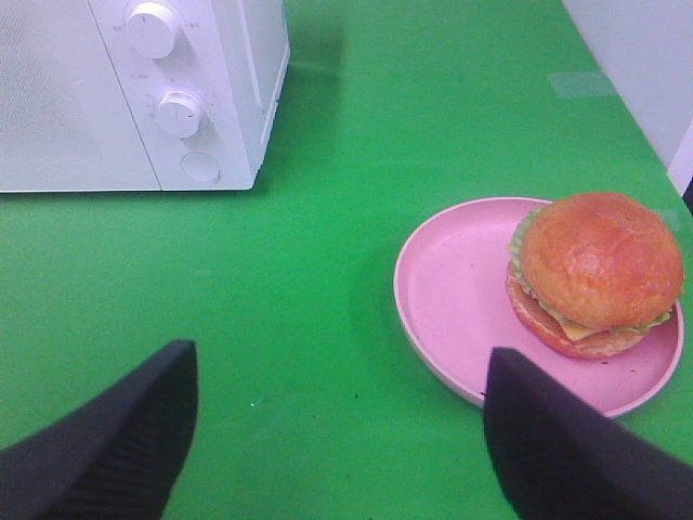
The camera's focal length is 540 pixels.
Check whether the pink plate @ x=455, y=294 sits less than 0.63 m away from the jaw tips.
Yes
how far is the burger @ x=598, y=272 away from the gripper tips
0.268 m
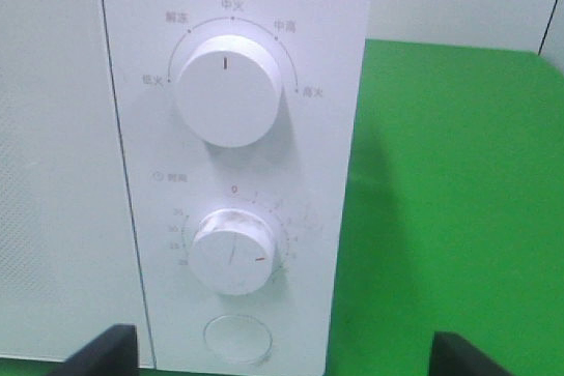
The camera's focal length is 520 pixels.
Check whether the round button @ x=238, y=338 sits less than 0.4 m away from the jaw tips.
Yes
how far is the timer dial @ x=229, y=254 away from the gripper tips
0.103 m
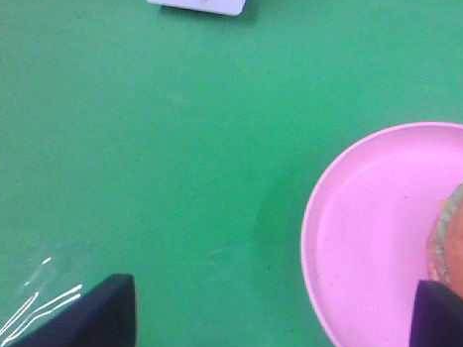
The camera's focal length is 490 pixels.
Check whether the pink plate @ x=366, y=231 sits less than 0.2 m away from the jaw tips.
No
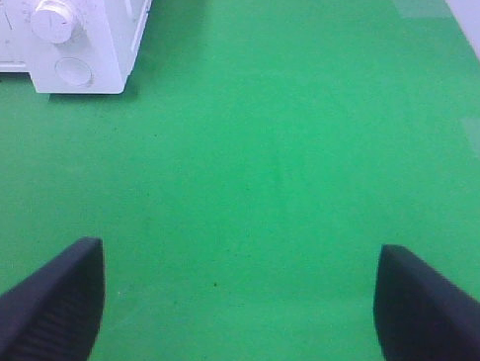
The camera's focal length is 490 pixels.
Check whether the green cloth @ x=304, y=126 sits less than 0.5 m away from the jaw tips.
Yes
